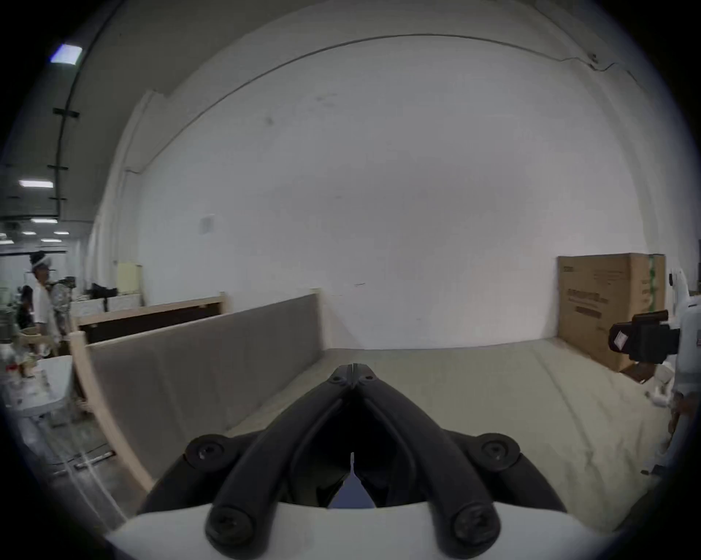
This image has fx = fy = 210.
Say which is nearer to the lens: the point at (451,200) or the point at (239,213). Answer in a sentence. The closer one is the point at (451,200).
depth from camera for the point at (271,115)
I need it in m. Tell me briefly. About 1.38 m.
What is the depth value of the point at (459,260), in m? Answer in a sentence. The camera is 1.04 m from the point at (459,260).
